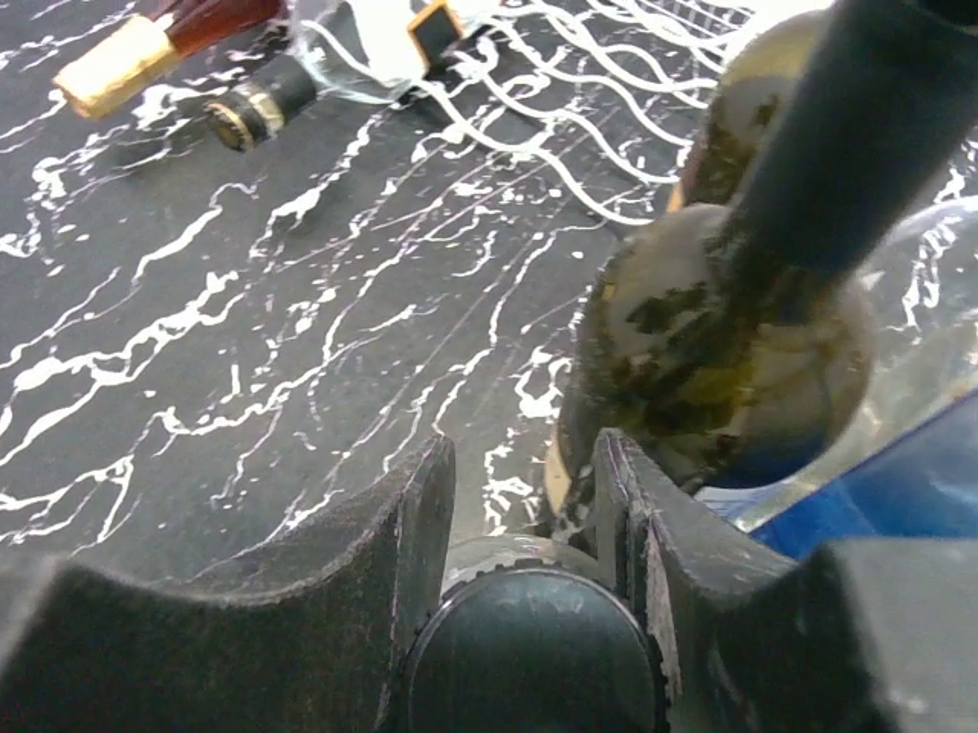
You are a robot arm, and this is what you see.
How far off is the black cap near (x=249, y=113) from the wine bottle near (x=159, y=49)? Approx. 98 mm.
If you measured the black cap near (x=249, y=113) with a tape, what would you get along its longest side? Approx. 60 mm.
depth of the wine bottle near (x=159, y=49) Approx. 385 mm.
